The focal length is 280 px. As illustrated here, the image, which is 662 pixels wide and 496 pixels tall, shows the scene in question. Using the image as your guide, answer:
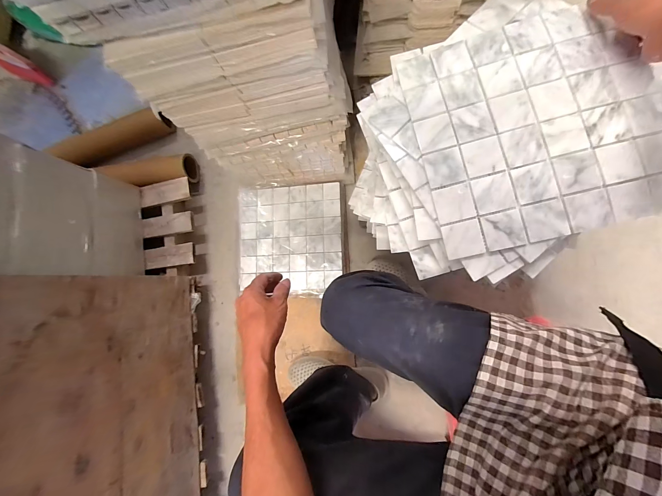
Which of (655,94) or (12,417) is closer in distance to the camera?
(655,94)

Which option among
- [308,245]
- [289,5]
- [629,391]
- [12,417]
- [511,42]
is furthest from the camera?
[308,245]

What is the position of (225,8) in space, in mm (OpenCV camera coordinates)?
(-135, -308, 358)

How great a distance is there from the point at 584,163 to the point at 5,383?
0.933 metres

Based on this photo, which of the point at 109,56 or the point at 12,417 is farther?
the point at 12,417

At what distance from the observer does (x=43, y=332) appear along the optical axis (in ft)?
1.621

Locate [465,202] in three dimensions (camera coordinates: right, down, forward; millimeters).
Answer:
(183, -61, 378)

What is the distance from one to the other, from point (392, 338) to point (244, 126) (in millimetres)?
485

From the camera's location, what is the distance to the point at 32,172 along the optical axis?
0.605 meters

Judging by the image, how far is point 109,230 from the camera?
2.514 ft

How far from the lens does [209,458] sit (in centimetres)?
80.7

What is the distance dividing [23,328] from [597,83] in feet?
3.051

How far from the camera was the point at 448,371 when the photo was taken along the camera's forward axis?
33.1 centimetres

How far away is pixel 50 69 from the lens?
4.433 ft

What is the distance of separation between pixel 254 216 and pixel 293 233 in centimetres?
13.3

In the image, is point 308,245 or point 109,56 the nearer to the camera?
point 109,56

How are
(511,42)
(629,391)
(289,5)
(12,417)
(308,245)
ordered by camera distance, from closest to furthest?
(629,391) → (289,5) → (511,42) → (12,417) → (308,245)

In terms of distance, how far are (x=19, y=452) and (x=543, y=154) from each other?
92.8 centimetres

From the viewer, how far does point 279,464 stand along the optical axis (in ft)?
0.951

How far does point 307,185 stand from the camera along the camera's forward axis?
0.856 metres

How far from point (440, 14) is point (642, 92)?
14.16 inches

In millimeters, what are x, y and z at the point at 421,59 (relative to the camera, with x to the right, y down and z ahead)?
(134, -278, 410)

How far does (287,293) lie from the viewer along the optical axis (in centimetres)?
42.4
